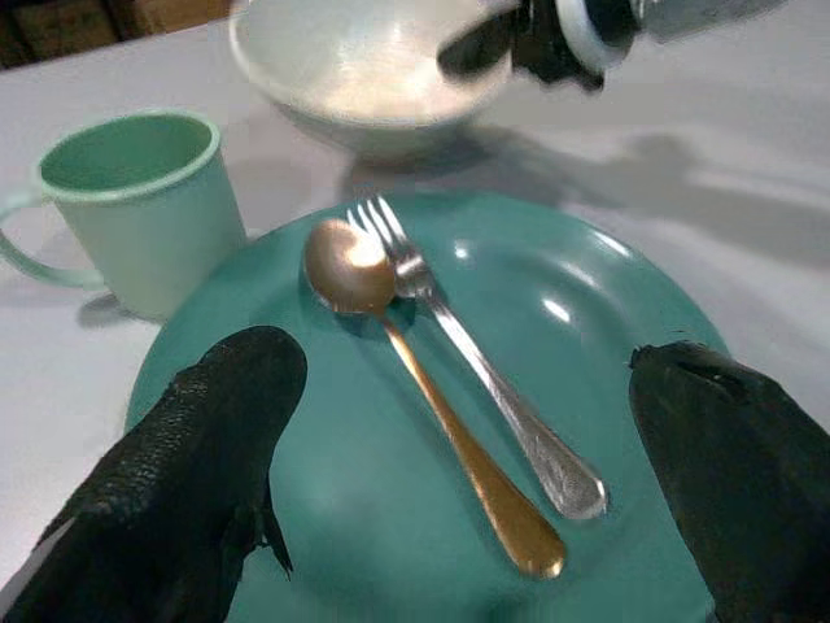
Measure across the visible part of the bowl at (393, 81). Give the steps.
Actual size ≈ 13.5 cm
Endpoints: (250, 81), (506, 81)
Size in pixels = 506 - 250 = 256 px
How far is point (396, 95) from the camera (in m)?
0.358
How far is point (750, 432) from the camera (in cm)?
7.0
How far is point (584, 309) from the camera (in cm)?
25.0
